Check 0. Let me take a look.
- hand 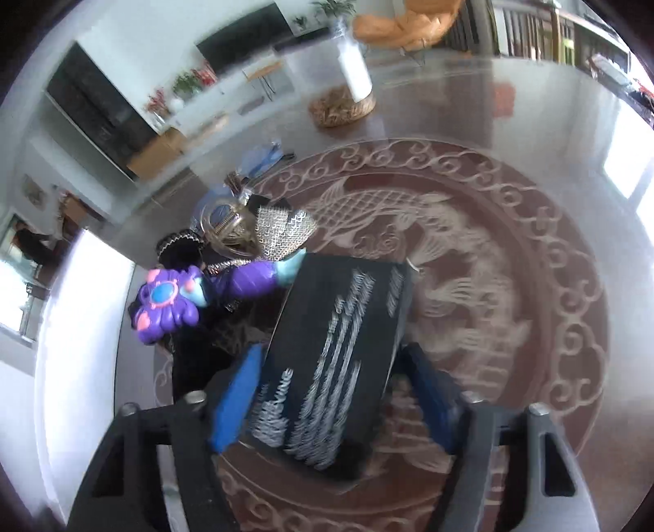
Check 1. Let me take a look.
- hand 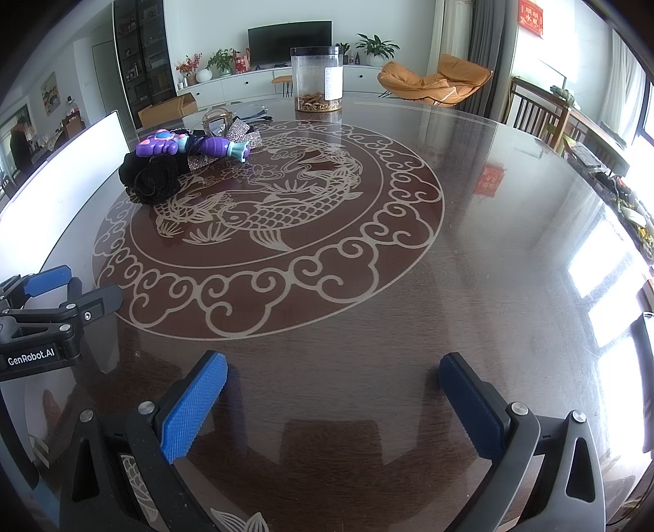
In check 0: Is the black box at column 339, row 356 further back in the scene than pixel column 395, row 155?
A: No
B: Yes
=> A: No
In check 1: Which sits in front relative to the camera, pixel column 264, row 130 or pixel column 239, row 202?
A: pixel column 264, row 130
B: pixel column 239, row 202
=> B: pixel column 239, row 202
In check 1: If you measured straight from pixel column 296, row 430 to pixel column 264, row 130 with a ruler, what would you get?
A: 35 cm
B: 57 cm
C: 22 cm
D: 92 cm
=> A: 35 cm
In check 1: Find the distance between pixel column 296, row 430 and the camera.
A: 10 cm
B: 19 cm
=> A: 10 cm
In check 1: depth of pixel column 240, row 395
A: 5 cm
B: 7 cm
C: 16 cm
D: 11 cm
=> D: 11 cm
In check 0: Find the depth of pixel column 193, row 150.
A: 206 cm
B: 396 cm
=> A: 206 cm
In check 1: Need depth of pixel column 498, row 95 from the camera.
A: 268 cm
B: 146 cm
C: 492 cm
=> B: 146 cm
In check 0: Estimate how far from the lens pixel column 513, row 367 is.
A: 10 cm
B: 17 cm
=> A: 10 cm
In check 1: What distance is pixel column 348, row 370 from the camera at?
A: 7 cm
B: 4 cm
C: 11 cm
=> C: 11 cm
